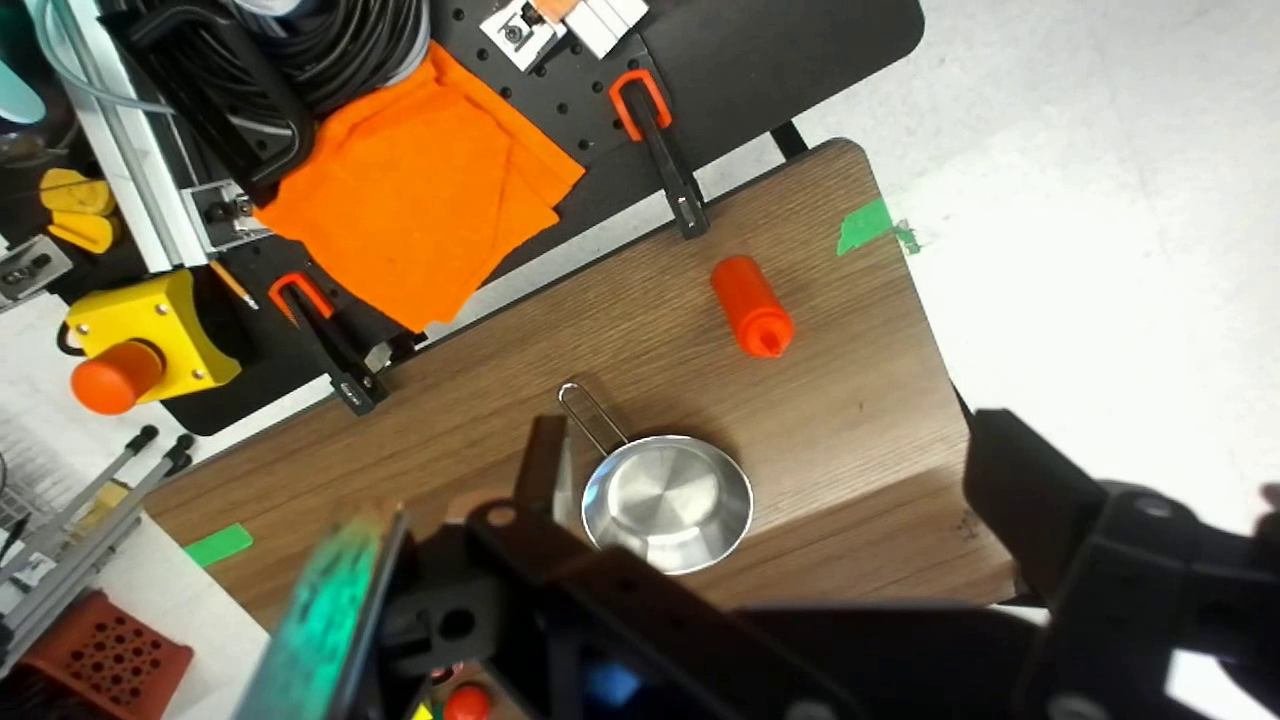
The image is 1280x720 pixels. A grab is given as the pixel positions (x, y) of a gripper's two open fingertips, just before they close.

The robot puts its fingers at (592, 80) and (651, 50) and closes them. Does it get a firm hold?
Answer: No

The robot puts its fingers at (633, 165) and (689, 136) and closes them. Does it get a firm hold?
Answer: Yes

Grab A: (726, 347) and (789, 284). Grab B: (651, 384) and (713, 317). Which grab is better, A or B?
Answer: A

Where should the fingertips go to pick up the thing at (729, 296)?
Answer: [[716, 333], [798, 297]]

